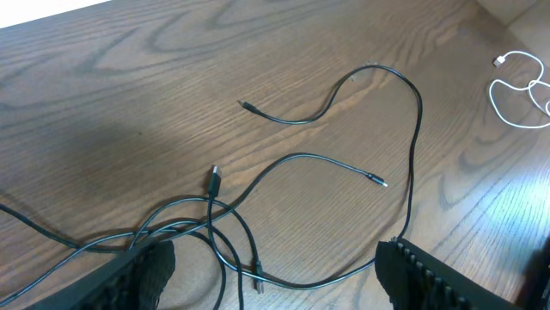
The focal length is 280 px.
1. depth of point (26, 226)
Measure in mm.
~283mm
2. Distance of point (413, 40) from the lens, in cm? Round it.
~59cm
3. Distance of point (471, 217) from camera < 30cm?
No
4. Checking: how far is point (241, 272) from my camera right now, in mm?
~303mm
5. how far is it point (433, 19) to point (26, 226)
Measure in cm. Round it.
~81cm
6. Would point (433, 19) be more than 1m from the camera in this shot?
No
